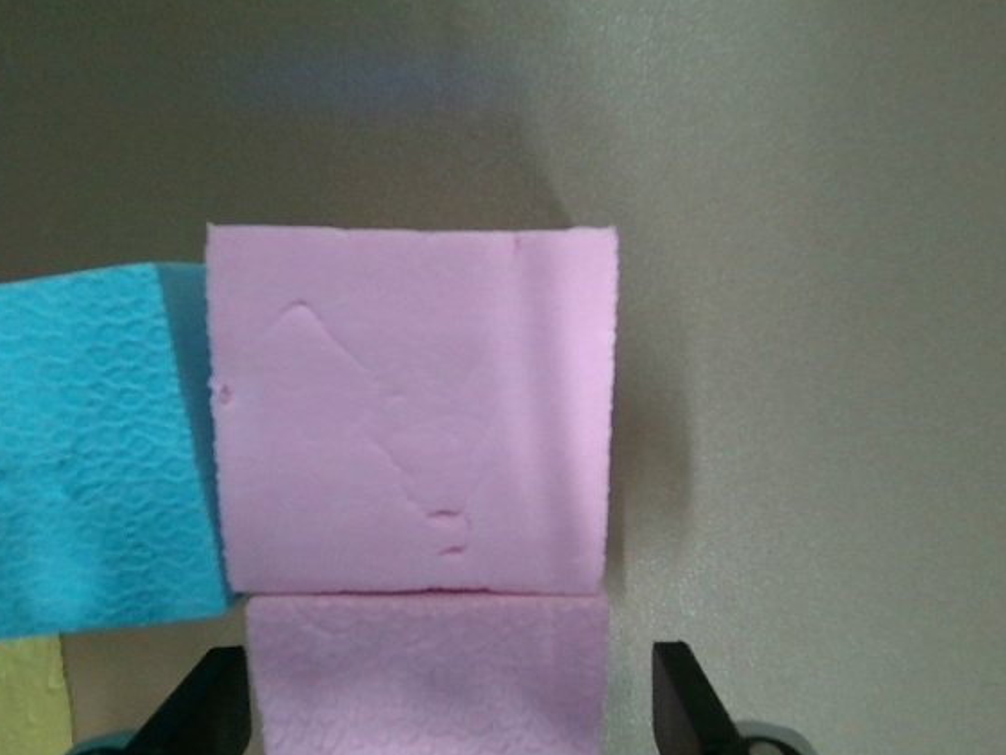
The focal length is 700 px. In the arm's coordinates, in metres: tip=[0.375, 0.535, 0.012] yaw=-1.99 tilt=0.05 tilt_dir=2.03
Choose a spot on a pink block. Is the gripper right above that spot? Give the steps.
Pink block: pixel (427, 707)
Spot straight below the gripper: (451, 653)
Gap right in the image: about 0.000 m
Gap up in the image: about 0.014 m, after correcting for the viewing angle (in raw pixels, the point is below the landing spot)
Image right, in the arm's axes = (cos(yaw), sin(yaw)) = (cos(-1.99), sin(-1.99)) = (-0.407, -0.913)
Image up, in the arm's axes = (-sin(yaw), cos(yaw)) = (0.913, -0.407)
Move = gap right * image right + gap up * image up = 0.000 * (-0.407, -0.913) + 0.014 * (0.913, -0.407) = (0.013, -0.006) m
Target = tip + move = (0.375, 0.535) + (0.013, -0.006) = (0.388, 0.529) m
Length of the move = sqrt(0.013^2 + (-0.006)^2) = 0.014 m
Lined up (within 0.02 m)? 0.014 < 0.02, so yes
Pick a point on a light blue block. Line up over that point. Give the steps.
Light blue block: pixel (54, 454)
Spot straight below the gripper: (451, 653)
Gap right in the image: about -0.059 m
Gap up in the image: about 0.059 m
Image right, in the arm's axes = (cos(yaw), sin(yaw)) = (cos(-1.99), sin(-1.99)) = (-0.407, -0.913)
Image up, in the arm's axes = (-sin(yaw), cos(yaw)) = (0.913, -0.407)
Move = gap right * image right + gap up * image up = -0.059 * (-0.407, -0.913) + 0.059 * (0.913, -0.407) = (0.078, 0.030) m
Target = tip + move = (0.375, 0.535) + (0.078, 0.030) = (0.453, 0.565) m
Length of the move = sqrt(0.078^2 + 0.030^2) = 0.084 m
Lined up already (within 0.02 m)? 0.084 >= 0.02, so no
